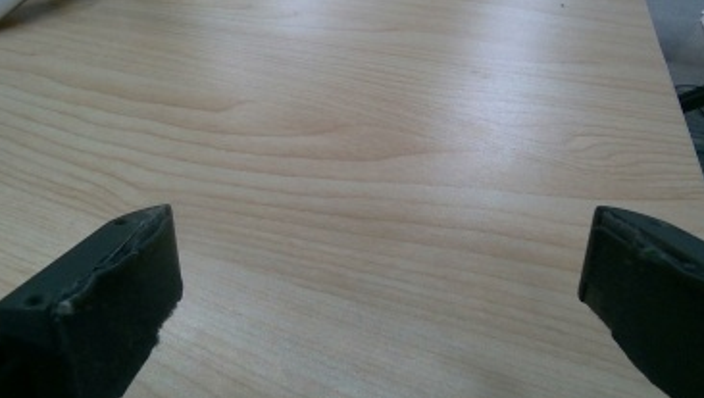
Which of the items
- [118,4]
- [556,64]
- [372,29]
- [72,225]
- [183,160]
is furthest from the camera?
[118,4]

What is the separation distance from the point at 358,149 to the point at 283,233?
5.3cm

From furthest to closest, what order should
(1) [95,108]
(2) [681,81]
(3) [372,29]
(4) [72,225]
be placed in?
1. (2) [681,81]
2. (3) [372,29]
3. (1) [95,108]
4. (4) [72,225]

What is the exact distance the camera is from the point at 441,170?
0.172m

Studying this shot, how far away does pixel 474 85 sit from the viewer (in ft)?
0.703

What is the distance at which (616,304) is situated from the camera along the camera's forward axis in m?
0.083

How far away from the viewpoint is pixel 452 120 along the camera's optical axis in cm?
19.4

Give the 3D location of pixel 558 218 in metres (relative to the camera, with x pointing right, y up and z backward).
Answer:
(0.076, -0.007, -0.156)

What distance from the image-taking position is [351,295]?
132mm

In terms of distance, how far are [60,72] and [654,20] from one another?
2149mm

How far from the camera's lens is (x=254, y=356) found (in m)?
0.119

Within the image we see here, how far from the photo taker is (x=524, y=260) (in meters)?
0.143

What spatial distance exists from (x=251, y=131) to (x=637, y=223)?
0.149m

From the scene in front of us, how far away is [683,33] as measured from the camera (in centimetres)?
163.4

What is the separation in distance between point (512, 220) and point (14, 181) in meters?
0.194

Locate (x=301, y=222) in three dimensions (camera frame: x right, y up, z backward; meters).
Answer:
(-0.019, -0.008, -0.152)

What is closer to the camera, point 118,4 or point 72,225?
point 72,225

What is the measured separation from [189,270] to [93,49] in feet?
0.568

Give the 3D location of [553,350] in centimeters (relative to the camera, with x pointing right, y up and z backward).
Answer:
(5.8, -4.4, -12.2)

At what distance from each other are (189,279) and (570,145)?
164mm

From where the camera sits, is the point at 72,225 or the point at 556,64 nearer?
the point at 72,225

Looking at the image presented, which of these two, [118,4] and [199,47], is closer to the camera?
[199,47]

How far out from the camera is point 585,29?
10.15 inches
